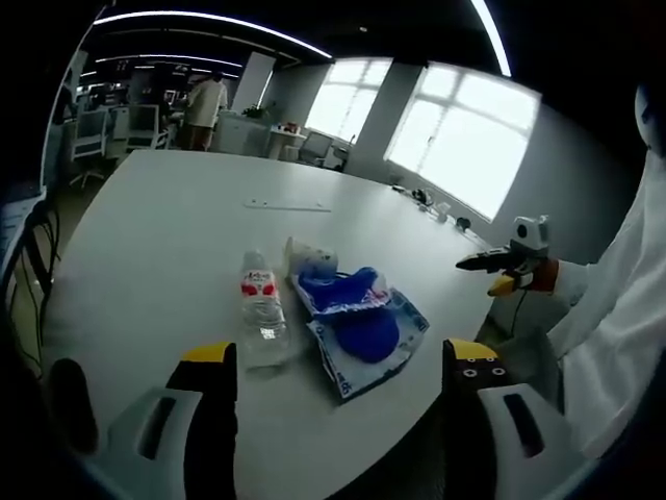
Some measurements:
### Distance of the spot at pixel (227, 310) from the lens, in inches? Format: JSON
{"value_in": 10.2}

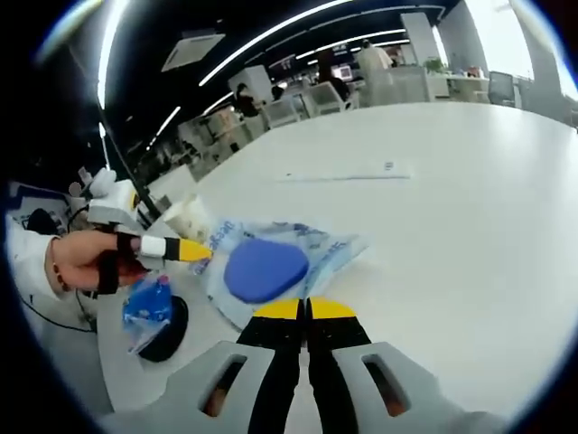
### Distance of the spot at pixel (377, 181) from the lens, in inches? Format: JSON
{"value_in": 10.2}

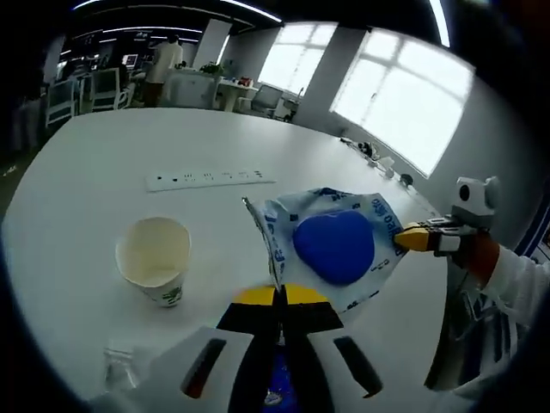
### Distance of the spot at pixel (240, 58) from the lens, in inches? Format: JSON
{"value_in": 158.6}

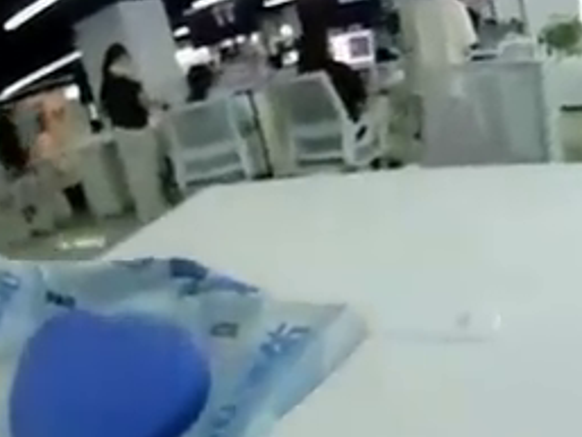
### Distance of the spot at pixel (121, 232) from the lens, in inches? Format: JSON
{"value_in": 151.9}

